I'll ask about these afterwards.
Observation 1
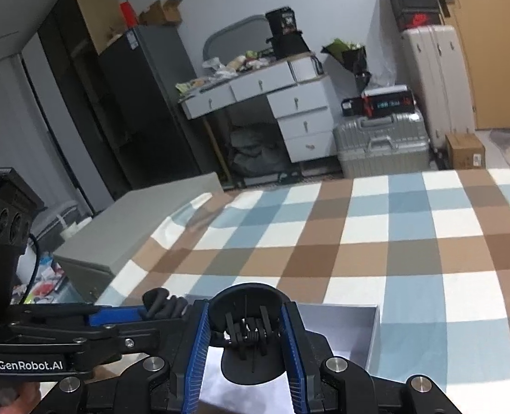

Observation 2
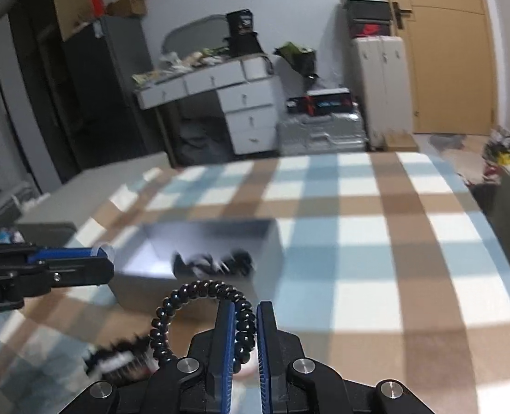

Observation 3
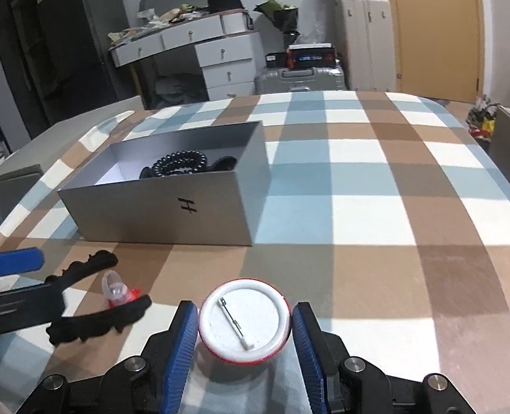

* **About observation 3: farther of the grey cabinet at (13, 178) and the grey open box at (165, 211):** The grey cabinet
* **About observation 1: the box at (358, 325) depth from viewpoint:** 18.9 centimetres
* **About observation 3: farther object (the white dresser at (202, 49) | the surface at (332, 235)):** The white dresser at (202, 49)
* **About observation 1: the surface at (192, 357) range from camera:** 7.6 centimetres
